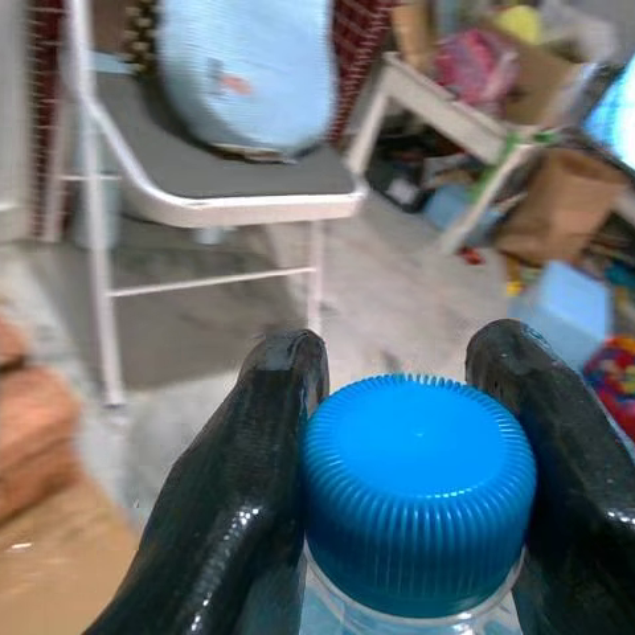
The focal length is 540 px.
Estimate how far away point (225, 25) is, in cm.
76.0
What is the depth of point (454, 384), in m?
0.08
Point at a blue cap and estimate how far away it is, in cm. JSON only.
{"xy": [420, 466], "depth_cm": 6.4}
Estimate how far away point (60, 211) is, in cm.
103.5
